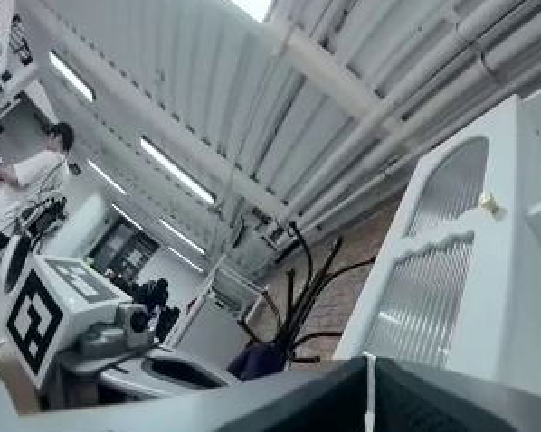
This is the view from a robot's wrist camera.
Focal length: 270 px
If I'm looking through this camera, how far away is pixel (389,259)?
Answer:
17.5 inches
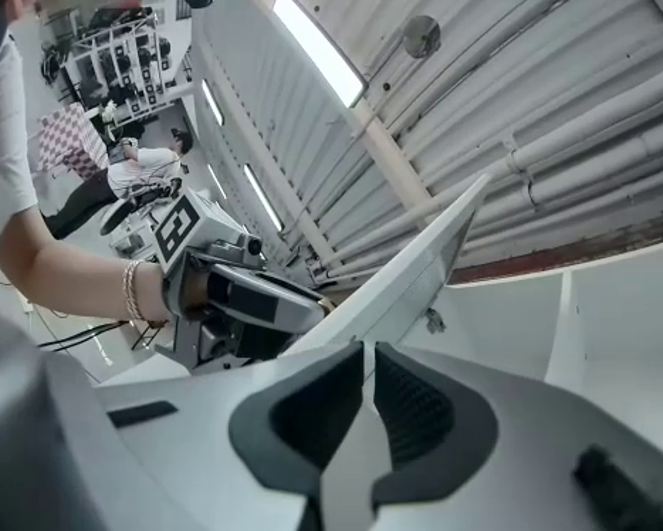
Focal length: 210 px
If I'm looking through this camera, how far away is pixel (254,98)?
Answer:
103.6 inches
